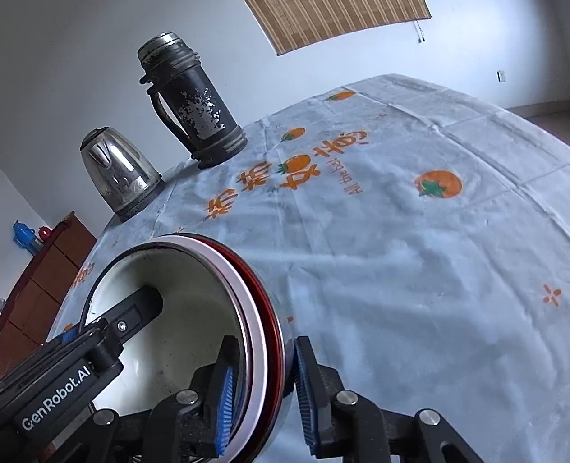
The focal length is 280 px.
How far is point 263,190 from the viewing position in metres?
0.40

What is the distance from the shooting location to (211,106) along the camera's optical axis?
53.6 cm

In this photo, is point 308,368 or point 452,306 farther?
point 452,306

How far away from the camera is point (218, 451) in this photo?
0.178 feet

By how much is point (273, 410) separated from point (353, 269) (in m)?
0.16

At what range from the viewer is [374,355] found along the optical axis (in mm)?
162

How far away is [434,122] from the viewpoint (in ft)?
1.21

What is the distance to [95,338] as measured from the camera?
8.3 centimetres

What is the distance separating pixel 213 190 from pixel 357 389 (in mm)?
417

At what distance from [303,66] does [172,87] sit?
140.6cm

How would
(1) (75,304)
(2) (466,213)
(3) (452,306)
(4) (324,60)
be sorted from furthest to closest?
(4) (324,60) > (1) (75,304) > (2) (466,213) > (3) (452,306)

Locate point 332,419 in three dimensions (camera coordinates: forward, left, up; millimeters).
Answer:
(65, -15, -53)

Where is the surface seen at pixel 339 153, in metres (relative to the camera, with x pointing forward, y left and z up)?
(0.395, -0.081, 0.116)

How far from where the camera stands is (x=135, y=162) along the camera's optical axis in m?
0.62

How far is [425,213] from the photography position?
238 mm

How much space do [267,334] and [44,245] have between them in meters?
2.62

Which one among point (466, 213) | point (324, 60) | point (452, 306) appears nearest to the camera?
point (452, 306)

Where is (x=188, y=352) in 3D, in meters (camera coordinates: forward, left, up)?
(0.144, 0.056, -0.070)

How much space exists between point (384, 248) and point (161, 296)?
0.18 metres

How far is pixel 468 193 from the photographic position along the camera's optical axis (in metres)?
0.23

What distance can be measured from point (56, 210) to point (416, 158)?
2.85 meters

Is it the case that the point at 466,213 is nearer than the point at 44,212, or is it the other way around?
the point at 466,213

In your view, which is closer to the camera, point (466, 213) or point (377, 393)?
point (377, 393)
